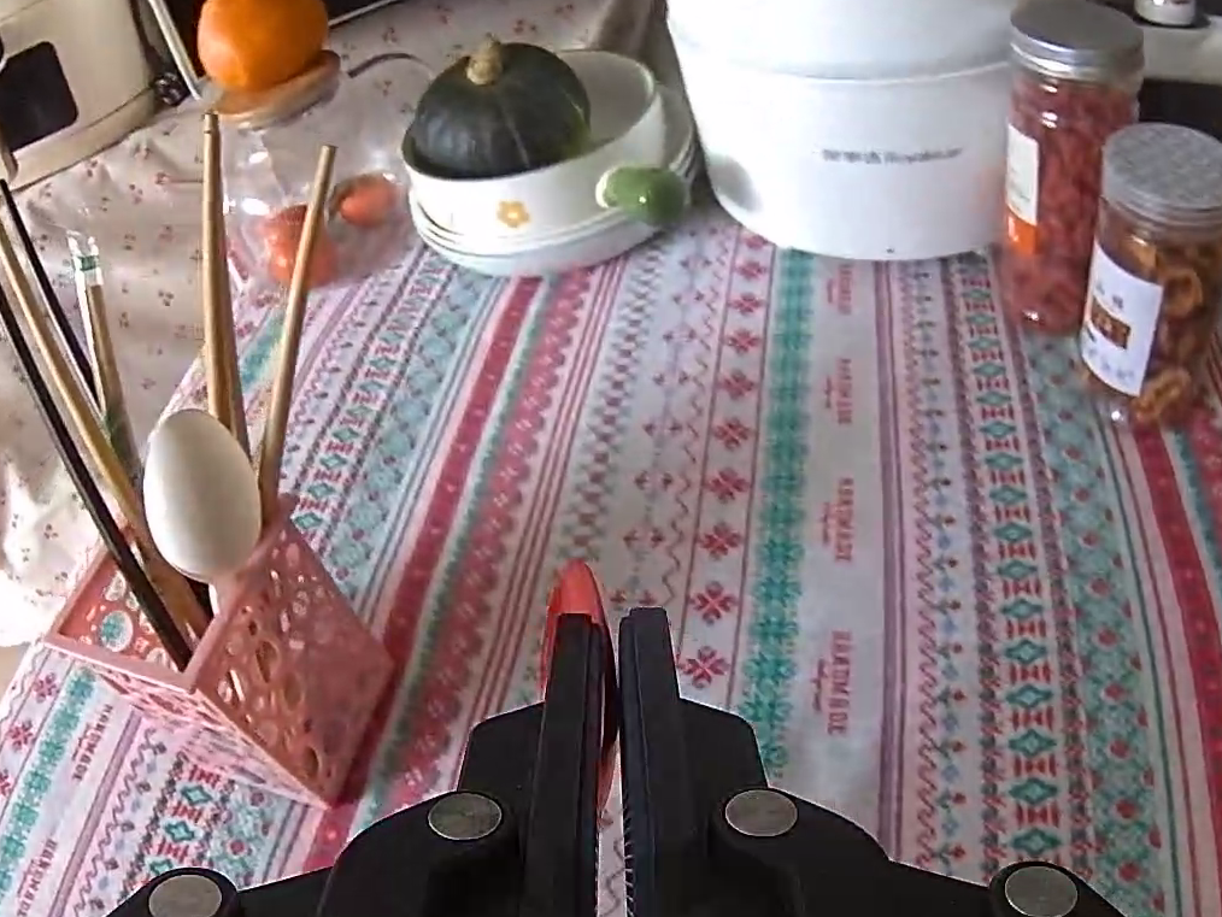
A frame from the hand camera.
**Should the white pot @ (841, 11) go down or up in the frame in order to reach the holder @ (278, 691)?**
down

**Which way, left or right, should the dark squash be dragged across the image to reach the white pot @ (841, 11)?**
right

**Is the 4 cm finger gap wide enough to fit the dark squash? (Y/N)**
N

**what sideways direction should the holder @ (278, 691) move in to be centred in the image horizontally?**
right

